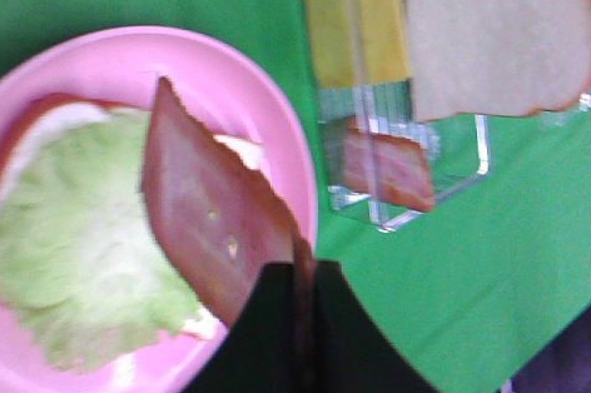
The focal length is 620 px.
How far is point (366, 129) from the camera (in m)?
0.375
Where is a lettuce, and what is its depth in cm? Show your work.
Location: (71, 247)
Endpoints: (41, 114), (119, 356)
Apparent size = √((119 − 41)² + (356 − 114)²) = 254 px
Real size ≈ 11.8 cm
Depth = focal length × real size ÷ apparent size = 620 × 11.8 ÷ 254 = 28.8 cm
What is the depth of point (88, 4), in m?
0.296
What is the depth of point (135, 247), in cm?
28.8
